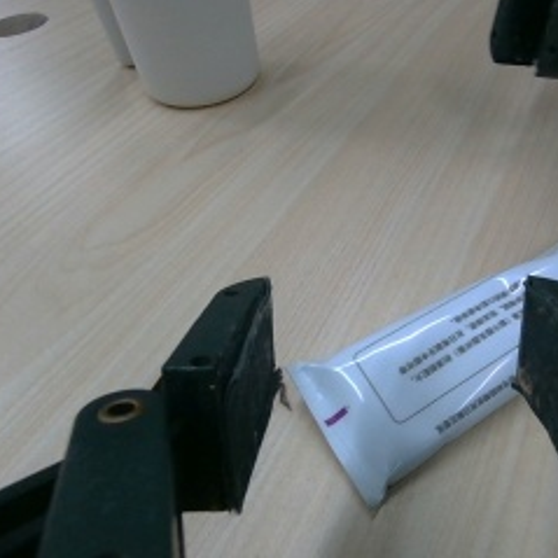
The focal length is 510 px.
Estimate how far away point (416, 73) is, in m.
0.299
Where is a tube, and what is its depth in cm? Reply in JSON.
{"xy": [400, 393], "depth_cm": 14.4}
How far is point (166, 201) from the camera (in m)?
0.230
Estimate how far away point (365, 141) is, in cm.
25.4
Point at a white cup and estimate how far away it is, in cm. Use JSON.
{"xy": [190, 38], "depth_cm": 25.6}
